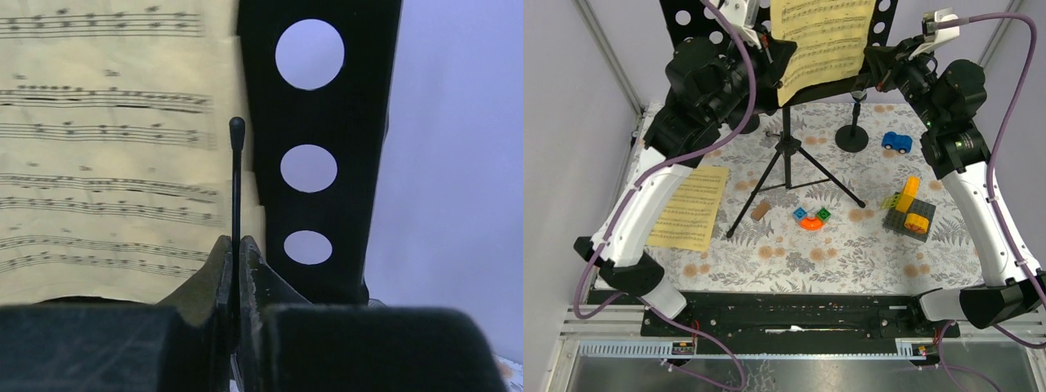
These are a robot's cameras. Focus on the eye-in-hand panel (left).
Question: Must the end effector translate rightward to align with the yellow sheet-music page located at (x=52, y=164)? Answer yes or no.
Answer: no

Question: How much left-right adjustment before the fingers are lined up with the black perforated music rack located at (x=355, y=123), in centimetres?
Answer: It's 4.1 cm to the right.

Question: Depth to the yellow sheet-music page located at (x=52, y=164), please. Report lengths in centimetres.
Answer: I'd say 17.0 cm.

